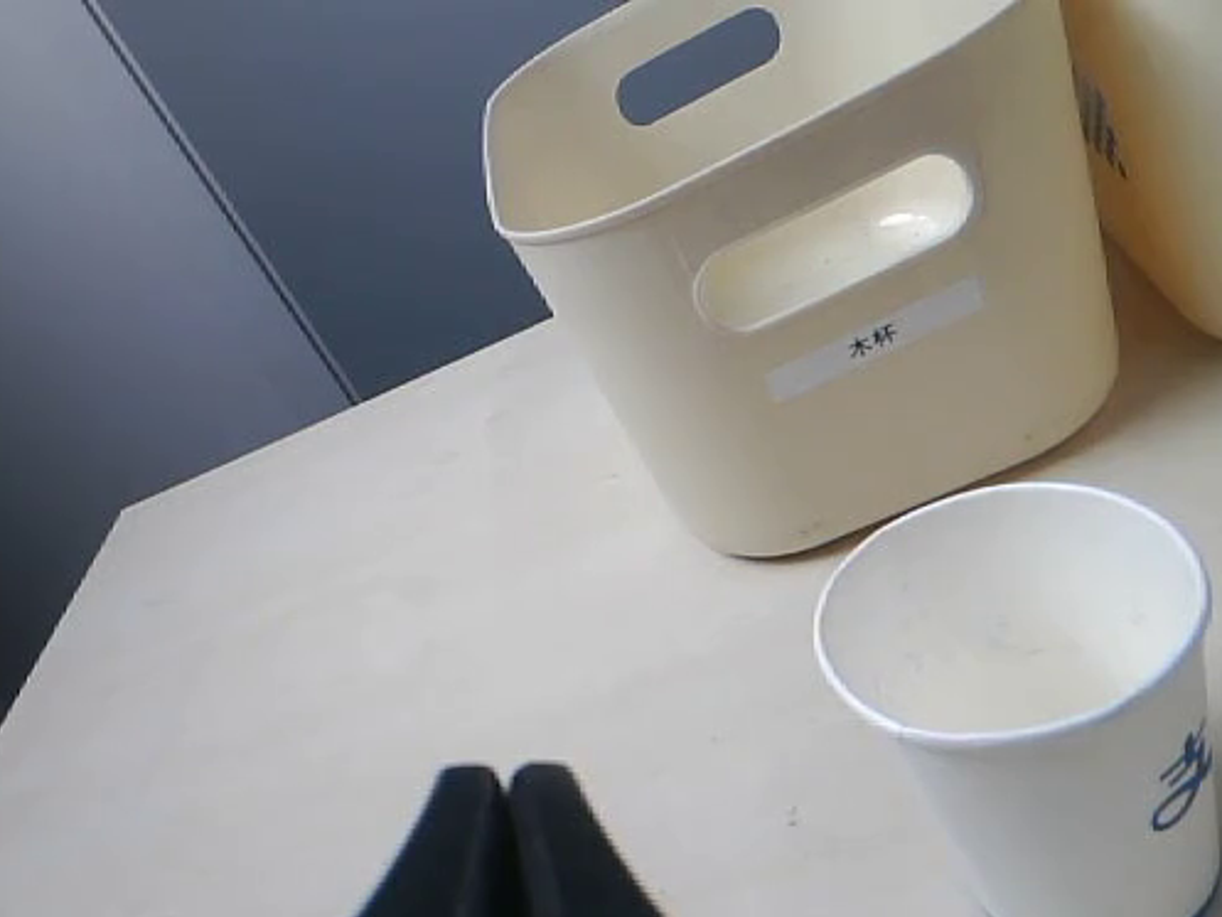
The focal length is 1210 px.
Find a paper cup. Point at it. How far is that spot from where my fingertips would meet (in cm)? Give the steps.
Where the fingertips would meet: pixel (506, 858), depth: about 12.0 cm
Paper cup: pixel (1036, 701), depth: about 30.1 cm
Ahead = object depth - fingertip depth = 30.1 - 12.0 = 18.1 cm
Right of the fingertips: about 13.3 cm
Down from the fingertips: about 0.9 cm
Total distance = sqrt(ahead^2 + right^2 + down^2) = sqrt(18.1^2 + 13.3^2 + 0.9^2) = 22.5 cm
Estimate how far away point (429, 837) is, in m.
0.098
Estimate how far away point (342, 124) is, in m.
0.961
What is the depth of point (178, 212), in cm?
103.9
